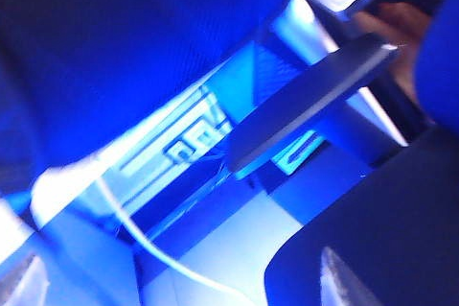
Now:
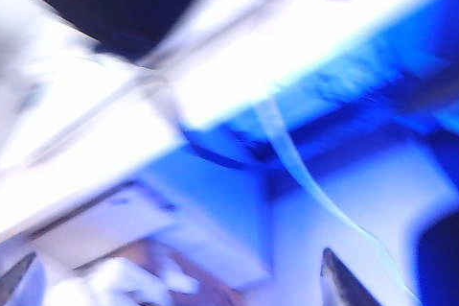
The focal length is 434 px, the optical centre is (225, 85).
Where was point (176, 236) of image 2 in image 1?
out of view
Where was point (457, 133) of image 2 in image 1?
[281, 167]
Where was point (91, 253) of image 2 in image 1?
out of view
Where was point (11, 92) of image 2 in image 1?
out of view
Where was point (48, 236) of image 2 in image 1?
out of view
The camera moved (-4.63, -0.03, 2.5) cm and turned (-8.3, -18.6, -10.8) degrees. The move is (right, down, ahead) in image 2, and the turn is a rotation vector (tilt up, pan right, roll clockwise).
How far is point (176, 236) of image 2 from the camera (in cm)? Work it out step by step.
In image 1: out of view, so can't triangulate
Estimated depth ≈ 136.1 cm
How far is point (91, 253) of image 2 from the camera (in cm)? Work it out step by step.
In image 1: out of view, so can't triangulate
Estimated depth ≈ 131.6 cm
